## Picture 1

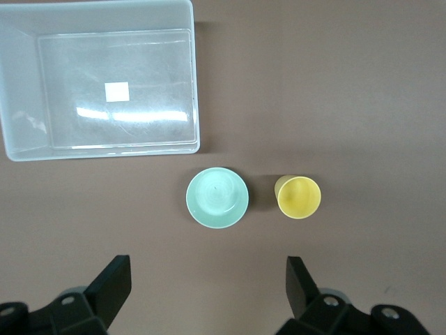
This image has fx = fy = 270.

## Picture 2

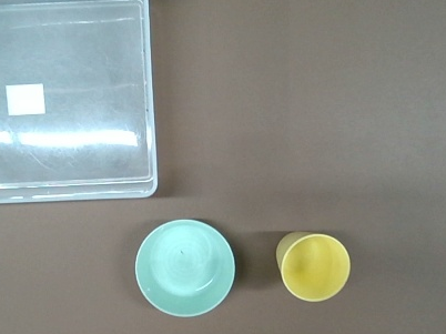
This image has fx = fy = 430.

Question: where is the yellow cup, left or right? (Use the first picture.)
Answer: Right

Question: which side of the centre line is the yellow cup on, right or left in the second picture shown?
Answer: Right

